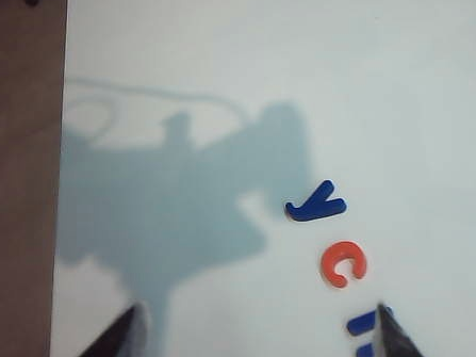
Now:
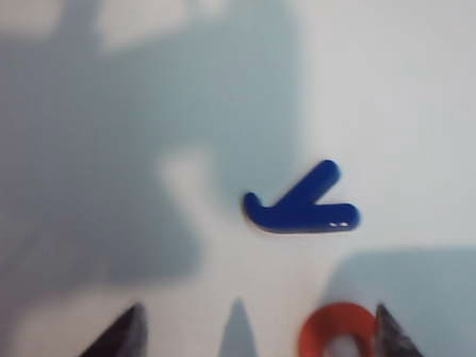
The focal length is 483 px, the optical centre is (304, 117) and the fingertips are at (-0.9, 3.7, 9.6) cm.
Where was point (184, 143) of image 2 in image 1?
[247, 188]
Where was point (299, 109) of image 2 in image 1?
[308, 158]
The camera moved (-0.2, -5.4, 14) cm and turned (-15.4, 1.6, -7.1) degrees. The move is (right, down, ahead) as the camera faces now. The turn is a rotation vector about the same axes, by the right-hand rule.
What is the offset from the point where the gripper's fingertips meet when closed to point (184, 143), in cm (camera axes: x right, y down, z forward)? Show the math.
Same point in image 1: (247, 188)
Lens distortion: small
Corrected for the turn = (247, 188) rotated by (15.4, -1.6, 7.1) degrees = (233, 49)
Parallax in y = 49 - 143 = -94 px
Pixels from centre = 49 - 117 = -68 px
Depth = (focal length * move down - pixels from centre * move ahead) / parallax = (483 * (-5.4) - (-68) * 14) / (-94) = (-2608.2 - (-952)) / (-94) = -1656.2 / (-94) = 17.6 cm
Right of the camera = (x - centre x) * depth / focal length = (184 - 304) * 17.6 / 483 = -4.4 cm
Down from the camera = (y - centre y) * depth / focal length = (143 - 117) * 17.6 / 483 = 0.9 cm
From the fingertips = (right, down, depth) - fingertips = (-4.4, 0.9, 17.6) - (-0.9, 3.7, 9.6) = (-3.5, -2.8, 8.0) cm
Would the fingertips close on that exact spot? no
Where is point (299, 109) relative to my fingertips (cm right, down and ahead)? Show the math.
Same point in image 1: (308, 158)
Lens distortion: small
Corrected for the turn = (308, 158) rotated by (15.4, -1.6, 7.1) degrees = (297, 27)
Parallax in y = 27 - 109 = -82 px
Pixels from centre = 27 - 117 = -90 px
Depth = (focal length * move down - pixels from centre * move ahead) / parallax = (483 * (-5.4) - (-90) * 14) / (-82) = (-2608.2 - (-1260)) / (-82) = -1348.2 / (-82) = 16.4 cm
Right of the camera = (x - centre x) * depth / focal length = (299 - 304) * 16.4 / 483 = -0.2 cm
Down from the camera = (y - centre y) * depth / focal length = (109 - 117) * 16.4 / 483 = -0.3 cm
From the fingertips = (right, down, depth) - fingertips = (-0.2, -0.3, 16.4) - (-0.9, 3.7, 9.6) = (0.7, -4.0, 6.8) cm
Would the fingertips close on that exact spot? no
